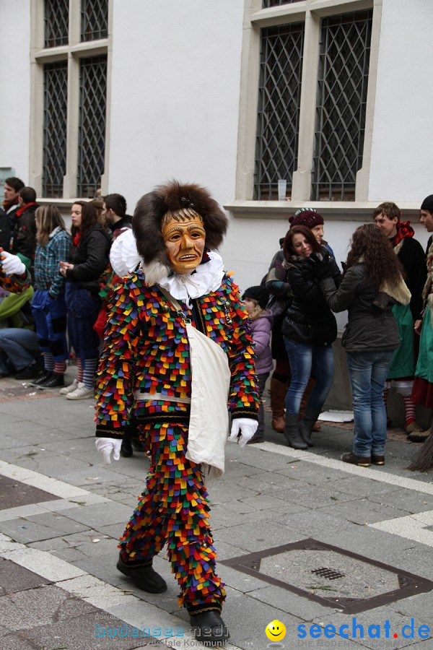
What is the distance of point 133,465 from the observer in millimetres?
7090

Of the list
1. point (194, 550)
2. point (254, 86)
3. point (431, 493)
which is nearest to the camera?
point (194, 550)

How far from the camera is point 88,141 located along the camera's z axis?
12.6 m

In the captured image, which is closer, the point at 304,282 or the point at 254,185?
the point at 304,282

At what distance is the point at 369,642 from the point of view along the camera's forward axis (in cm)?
407

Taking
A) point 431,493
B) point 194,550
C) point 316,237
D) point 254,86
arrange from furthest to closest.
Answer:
1. point 254,86
2. point 316,237
3. point 431,493
4. point 194,550

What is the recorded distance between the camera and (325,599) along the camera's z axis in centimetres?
454

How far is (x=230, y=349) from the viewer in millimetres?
4492

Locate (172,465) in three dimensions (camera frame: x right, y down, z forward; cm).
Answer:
(-20, 64, 420)

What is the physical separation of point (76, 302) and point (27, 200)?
2255 millimetres

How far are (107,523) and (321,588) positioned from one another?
1526 mm

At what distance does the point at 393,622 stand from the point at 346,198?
556 centimetres

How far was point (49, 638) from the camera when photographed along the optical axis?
403 cm

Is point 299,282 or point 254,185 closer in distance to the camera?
point 299,282

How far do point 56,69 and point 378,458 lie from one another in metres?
8.33

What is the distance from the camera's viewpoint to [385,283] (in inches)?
276

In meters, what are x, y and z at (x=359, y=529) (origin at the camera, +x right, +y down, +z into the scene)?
(0.88, 1.26, 5.65)

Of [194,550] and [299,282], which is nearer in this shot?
[194,550]

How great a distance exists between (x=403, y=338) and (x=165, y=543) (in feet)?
13.0

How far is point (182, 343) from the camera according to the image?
4.25m

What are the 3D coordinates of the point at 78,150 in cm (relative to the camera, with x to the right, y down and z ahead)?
(-193, -243, 1277)

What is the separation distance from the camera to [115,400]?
14.1ft

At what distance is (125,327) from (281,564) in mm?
1678
